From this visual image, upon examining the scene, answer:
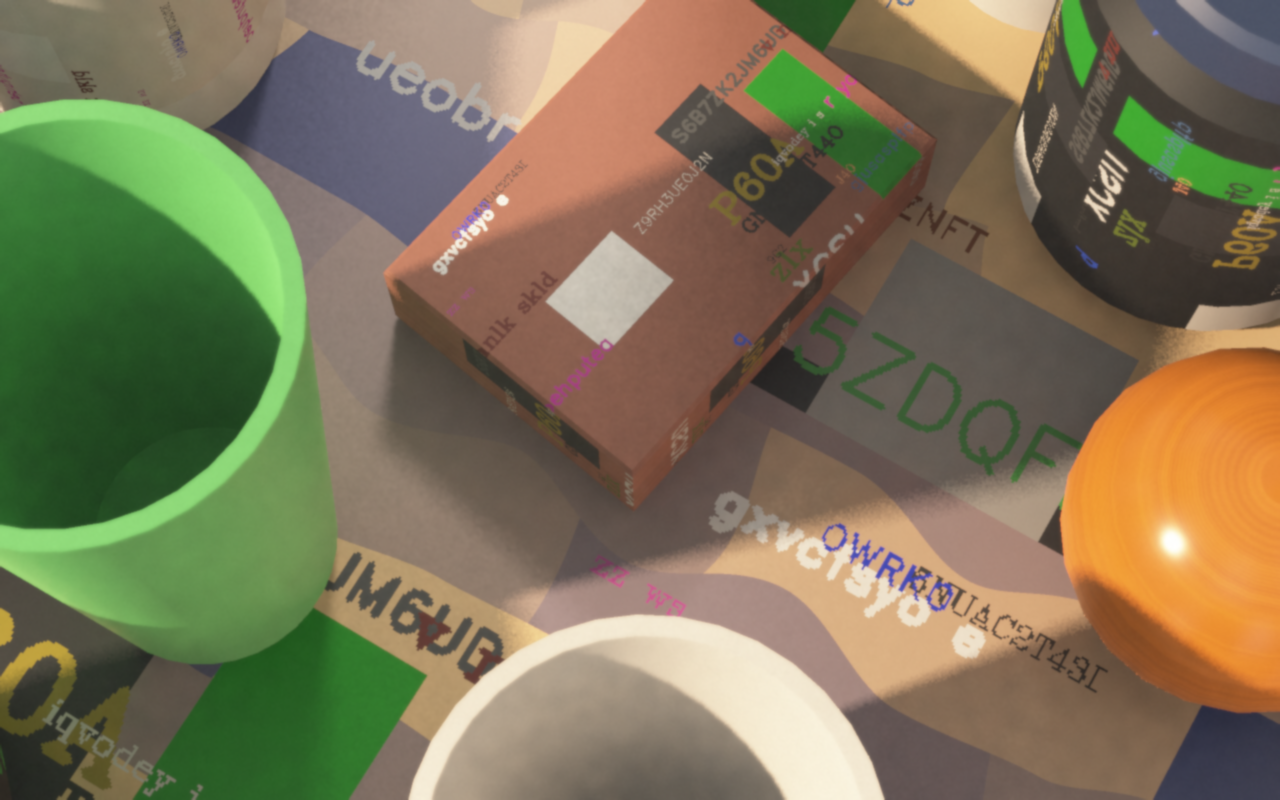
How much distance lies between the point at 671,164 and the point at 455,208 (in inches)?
1.57

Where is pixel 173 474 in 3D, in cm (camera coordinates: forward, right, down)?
(42.3, -8.5, 1.4)

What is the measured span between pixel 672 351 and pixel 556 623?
5.3 centimetres

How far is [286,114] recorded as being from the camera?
17.77 inches

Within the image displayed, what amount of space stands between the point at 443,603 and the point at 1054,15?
14.9cm

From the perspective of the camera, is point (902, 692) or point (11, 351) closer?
point (11, 351)

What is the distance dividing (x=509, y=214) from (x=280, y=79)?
2.54 inches

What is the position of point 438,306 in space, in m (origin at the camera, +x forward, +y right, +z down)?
(0.414, -0.036, -0.017)

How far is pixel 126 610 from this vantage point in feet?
1.169

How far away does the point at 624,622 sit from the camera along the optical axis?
0.328m

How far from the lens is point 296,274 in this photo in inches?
12.61

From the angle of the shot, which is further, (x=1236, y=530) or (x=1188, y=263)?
(x=1188, y=263)

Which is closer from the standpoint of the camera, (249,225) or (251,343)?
(249,225)

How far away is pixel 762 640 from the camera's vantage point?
41.7cm

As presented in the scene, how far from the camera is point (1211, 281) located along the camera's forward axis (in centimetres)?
40.7

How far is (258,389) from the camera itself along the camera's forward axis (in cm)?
40.2

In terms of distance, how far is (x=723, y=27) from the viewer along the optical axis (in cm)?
43.2
